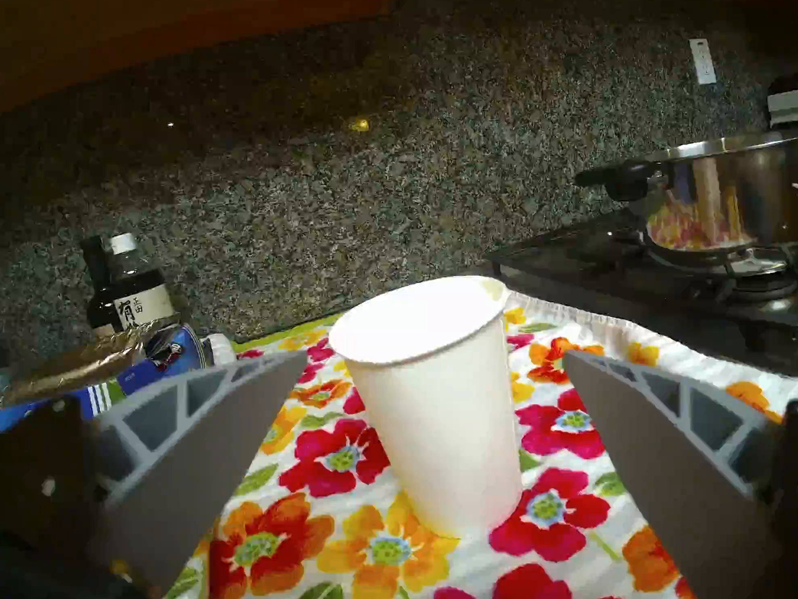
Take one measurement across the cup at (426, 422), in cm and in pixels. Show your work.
Physical size ≈ 12.4 cm
Edges: (416, 283), (435, 533)
Apparent size = √((435 - 416)² + (533 - 283)²) = 251 px
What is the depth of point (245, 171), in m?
0.585
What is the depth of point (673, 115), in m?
0.843
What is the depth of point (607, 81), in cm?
77.7
